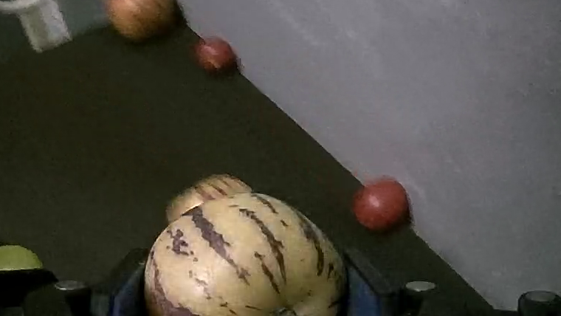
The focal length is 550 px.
(1) If a bug swapped left and right in a detector, which object would it wrongly call the left one, the striped melon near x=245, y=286 or the small red fruit near x=380, y=202?
Solution: the small red fruit
(2) For someone opposite the camera, to bring the striped melon closer to the small tan round fruit near x=142, y=9, should I say move it to your left or right?
Solution: right
(3) If I poke the small tan round fruit near x=142, y=9 on its left side, will it slide toward the centre of the photo?
Solution: yes
(4) Suppose a lens blur is added that grows stronger with distance from the camera. Which of the striped melon or the small tan round fruit near x=142, y=9 would be less blurred?
Solution: the striped melon
(5) Compared with the right side of the image, does the left side show more or less of the small red fruit near x=380, y=202?
Solution: less
(6) Would the gripper need to open less wide for the small tan round fruit near x=142, y=9 than for the small red fruit near x=380, y=202?
Solution: no
